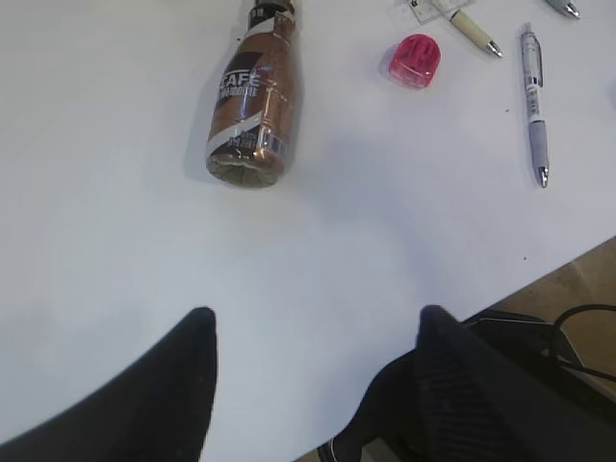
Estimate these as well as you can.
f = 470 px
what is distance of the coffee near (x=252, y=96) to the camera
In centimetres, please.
33.2 cm.
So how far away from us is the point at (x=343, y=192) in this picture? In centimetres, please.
37.9 cm.
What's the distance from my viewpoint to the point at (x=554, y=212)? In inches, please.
15.0 in.
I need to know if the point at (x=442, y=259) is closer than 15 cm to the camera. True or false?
False.
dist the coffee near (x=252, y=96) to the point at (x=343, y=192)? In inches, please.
4.1 in.
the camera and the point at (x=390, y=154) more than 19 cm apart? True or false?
True.
